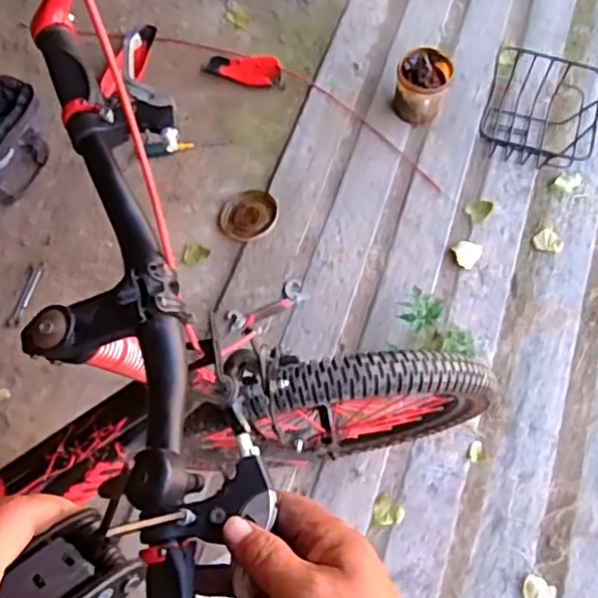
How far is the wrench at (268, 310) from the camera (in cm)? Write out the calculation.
Edges: (229, 325), (302, 287)
Actual size across the line of sight ≈ 16.7 cm
Size in pixels = √((302 − 229)² + (325 − 287)²) = 82 px
Focal length ≈ 640 px
Depth = focal length × actual size / size in pixels = 640 × 16.7 / 82 = 130.3 cm
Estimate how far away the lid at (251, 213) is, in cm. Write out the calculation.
Edges: (217, 216), (278, 216)
Actual size across the line of sight ≈ 13.3 cm
Size in pixels = 278 − 217 = 61 px
Depth = focal length × actual size / size in pixels = 640 × 13.3 / 61 = 139.5 cm
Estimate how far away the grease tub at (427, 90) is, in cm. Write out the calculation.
Edges: (423, 46), (423, 124)
Actual size across the line of sight ≈ 17.8 cm
Size in pixels = 124 − 46 = 78 px
Depth = focal length × actual size / size in pixels = 640 × 17.8 / 78 = 146.1 cm
